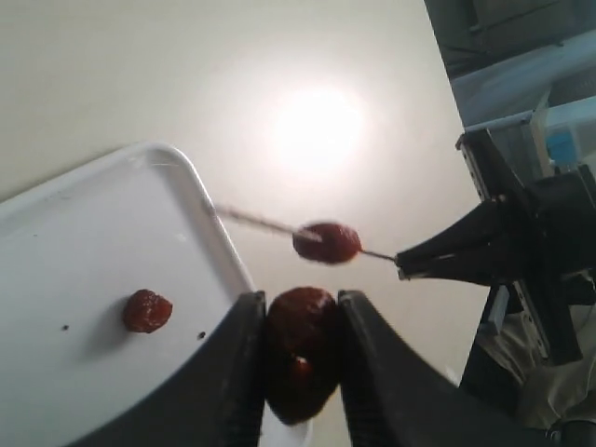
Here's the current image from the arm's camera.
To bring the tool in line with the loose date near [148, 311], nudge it left.
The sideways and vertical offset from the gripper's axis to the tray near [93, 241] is 11.3 cm to the left and 3.8 cm down.
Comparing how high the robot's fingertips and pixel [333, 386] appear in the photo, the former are higher.
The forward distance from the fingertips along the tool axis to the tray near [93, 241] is 13.0 cm.
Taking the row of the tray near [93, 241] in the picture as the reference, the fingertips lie below it.
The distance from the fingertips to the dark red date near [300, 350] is 2.1 cm.
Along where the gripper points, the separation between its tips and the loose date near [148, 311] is 11.6 cm.
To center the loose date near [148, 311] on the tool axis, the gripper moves 8.3 cm to the left and 7.4 cm down.
